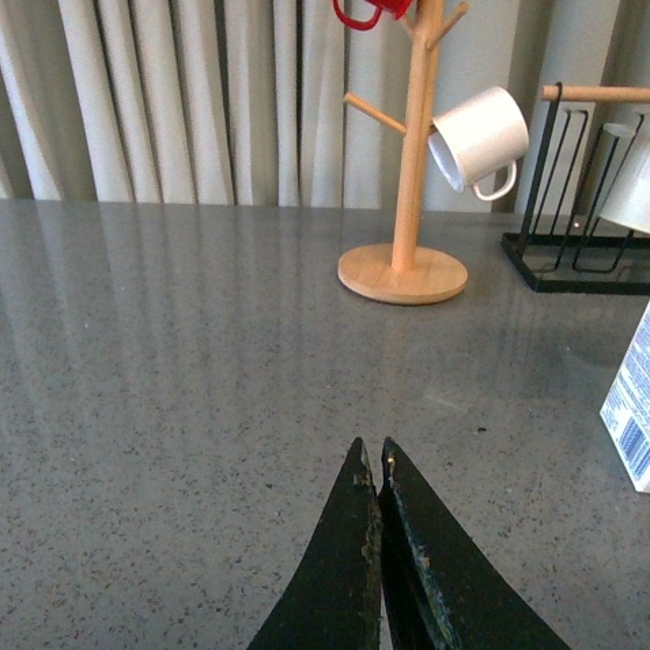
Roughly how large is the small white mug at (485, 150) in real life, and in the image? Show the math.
Physical size ≈ 9.2 cm
Edge pixels: (460, 104), (508, 190)
Size in pixels = √((508 - 460)² + (190 - 104)²) = 98 px
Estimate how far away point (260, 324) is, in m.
0.458
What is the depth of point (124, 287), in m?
0.513
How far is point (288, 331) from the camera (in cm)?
44.8
